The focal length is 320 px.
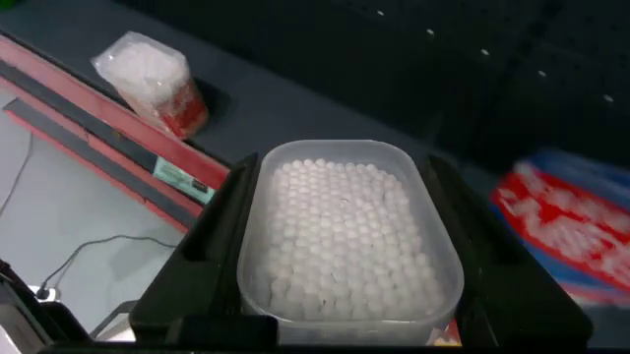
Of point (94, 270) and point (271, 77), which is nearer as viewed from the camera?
point (271, 77)

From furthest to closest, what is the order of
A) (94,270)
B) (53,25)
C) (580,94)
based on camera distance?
(94,270), (53,25), (580,94)

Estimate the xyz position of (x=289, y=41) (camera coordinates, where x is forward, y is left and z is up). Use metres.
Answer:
(0.430, 0.032, 0.185)

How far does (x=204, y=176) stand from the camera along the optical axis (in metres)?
0.400

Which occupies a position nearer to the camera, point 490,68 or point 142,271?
point 490,68

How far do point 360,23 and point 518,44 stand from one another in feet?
0.638

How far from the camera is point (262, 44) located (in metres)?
0.433

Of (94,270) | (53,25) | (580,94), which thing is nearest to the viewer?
(580,94)

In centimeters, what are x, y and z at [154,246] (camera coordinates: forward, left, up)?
(126.8, 63.1, -26.4)

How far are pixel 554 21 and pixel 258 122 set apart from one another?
33.0cm

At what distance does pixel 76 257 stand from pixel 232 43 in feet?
4.046

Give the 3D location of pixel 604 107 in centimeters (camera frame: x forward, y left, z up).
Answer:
(34.9, -31.7, 7.9)

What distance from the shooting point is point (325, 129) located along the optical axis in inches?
14.47

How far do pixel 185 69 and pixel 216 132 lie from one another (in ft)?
0.261

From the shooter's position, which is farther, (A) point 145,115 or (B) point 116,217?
(B) point 116,217

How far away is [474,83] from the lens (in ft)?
1.250

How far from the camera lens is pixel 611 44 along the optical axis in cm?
31.4

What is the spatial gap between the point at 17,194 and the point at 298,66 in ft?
5.005

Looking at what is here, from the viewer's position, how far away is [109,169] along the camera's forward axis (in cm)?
121.6

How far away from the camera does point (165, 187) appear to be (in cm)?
83.8

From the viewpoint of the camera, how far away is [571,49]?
33.5cm

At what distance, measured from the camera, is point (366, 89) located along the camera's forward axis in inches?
15.24

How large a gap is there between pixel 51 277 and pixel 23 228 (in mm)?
251
